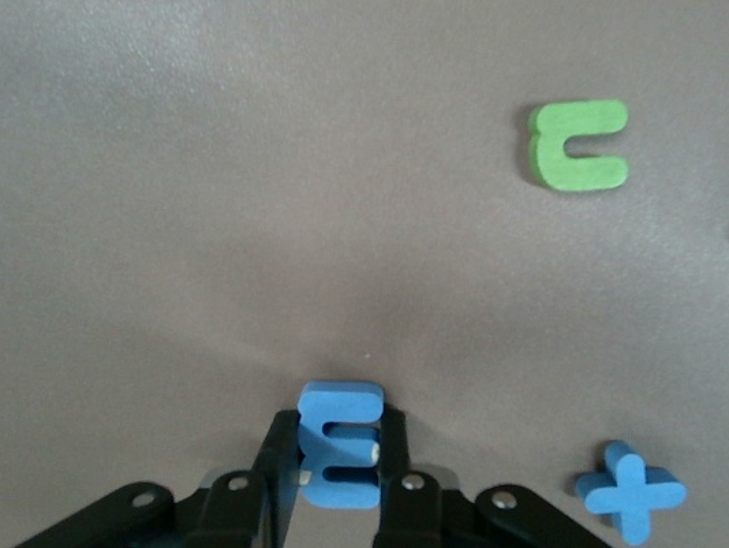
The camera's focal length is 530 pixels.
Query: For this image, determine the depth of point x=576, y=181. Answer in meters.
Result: 0.139
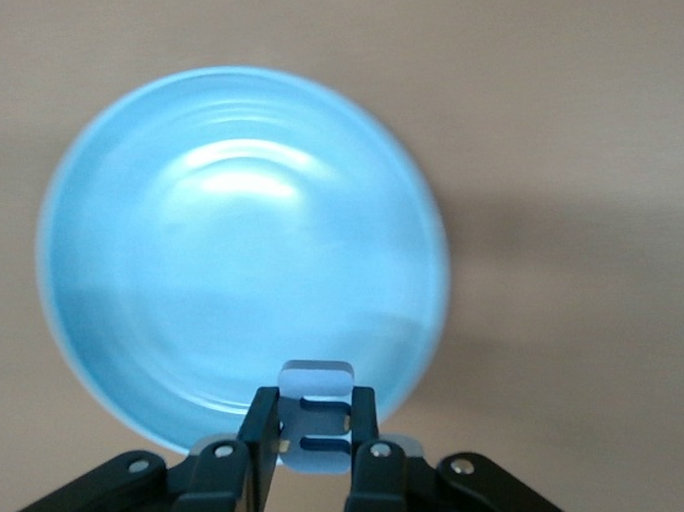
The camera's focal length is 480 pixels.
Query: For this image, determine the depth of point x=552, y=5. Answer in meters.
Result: 0.221
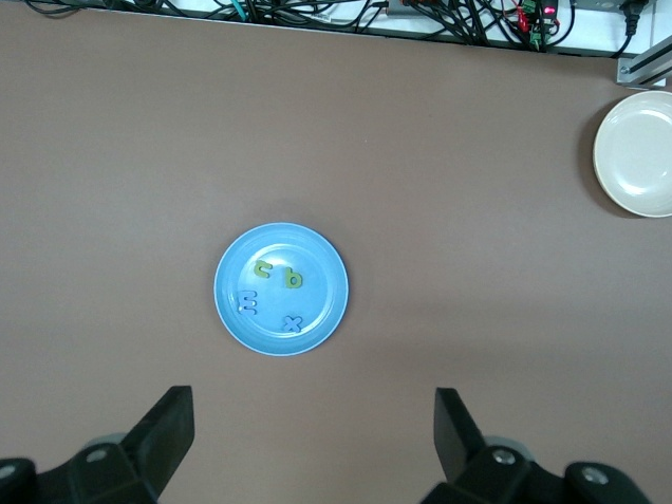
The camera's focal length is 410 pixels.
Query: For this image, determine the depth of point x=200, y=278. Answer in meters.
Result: 0.632
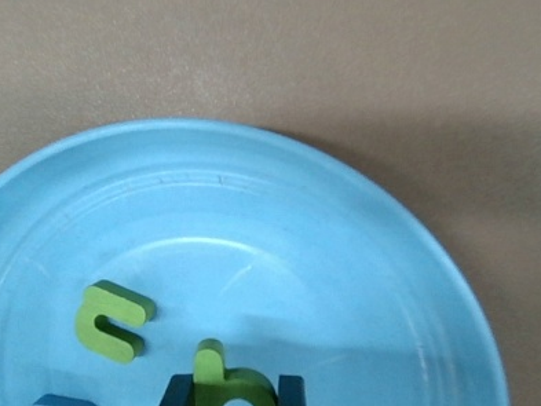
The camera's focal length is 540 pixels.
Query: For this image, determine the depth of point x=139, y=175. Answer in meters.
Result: 0.175
